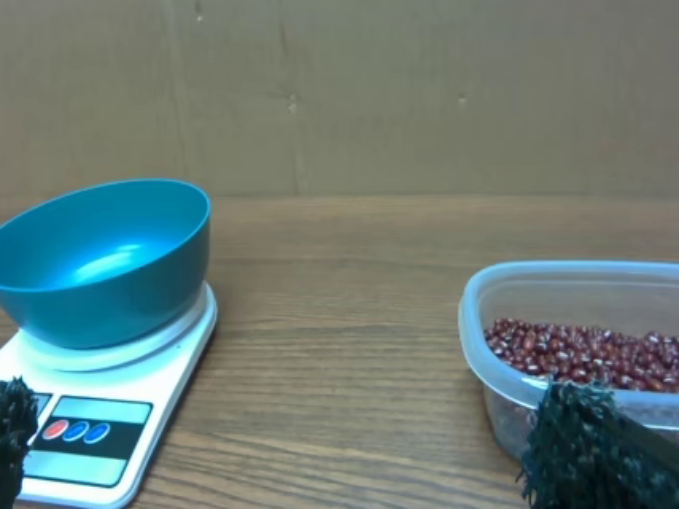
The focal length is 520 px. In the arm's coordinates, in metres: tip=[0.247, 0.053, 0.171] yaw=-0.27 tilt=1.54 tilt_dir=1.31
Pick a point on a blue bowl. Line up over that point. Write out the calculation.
Blue bowl: at (93, 264)
Going straight down, the gripper lands: below the picture
Gap right in the picture ≈ -0.184 m
Gap up in the picture ≈ 0.305 m
Picture right, in the arm's axes = (cos(yaw), sin(yaw)) = (cos(-0.27), sin(-0.27)) = (0.964, -0.267)
Picture up, in the arm's axes = (-sin(yaw), cos(yaw)) = (0.267, 0.964)
Move = gap right * picture right + gap up * picture up = -0.184 * (0.964, -0.267) + 0.305 * (0.267, 0.964) = (-0.096, 0.343) m
Target = tip + move = (0.247, 0.053) + (-0.096, 0.343) = (0.151, 0.396) m
Length of the move = sqrt((-0.096)^2 + 0.343^2) = 0.356 m
Lined up before moving (within 0.02 m)? 0.356 >= 0.02, so no
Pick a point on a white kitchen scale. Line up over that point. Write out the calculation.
White kitchen scale: at (107, 388)
Going straight down, the gripper lands: below the picture
Gap right in the picture ≈ -0.138 m
Gap up in the picture ≈ 0.183 m
Picture right, in the arm's axes = (cos(yaw), sin(yaw)) = (cos(-0.27), sin(-0.27)) = (0.964, -0.267)
Picture up, in the arm's axes = (-sin(yaw), cos(yaw)) = (0.267, 0.964)
Move = gap right * picture right + gap up * picture up = -0.138 * (0.964, -0.267) + 0.183 * (0.267, 0.964) = (-0.084, 0.213) m
Target = tip + move = (0.247, 0.053) + (-0.084, 0.213) = (0.163, 0.266) m
Length of the move = sqrt((-0.084)^2 + 0.213^2) = 0.229 m
Lined up before moving (within 0.02 m)? 0.229 >= 0.02, so no
